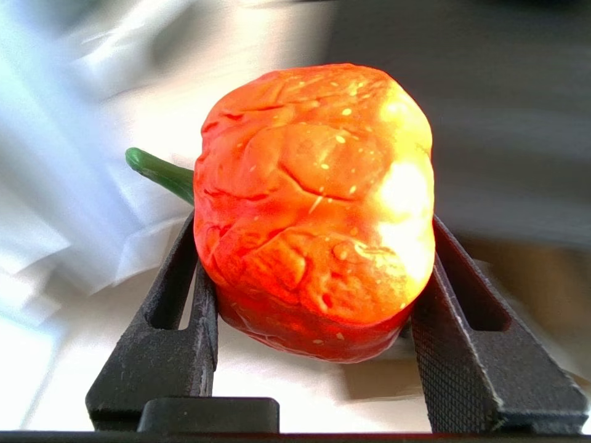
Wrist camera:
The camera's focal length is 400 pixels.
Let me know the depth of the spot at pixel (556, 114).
29.3 cm.
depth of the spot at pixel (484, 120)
29.2 cm.
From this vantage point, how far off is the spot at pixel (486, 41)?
33.0 cm.
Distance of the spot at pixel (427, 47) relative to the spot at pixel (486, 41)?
4.8 cm.
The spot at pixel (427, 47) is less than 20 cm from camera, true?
Nope.
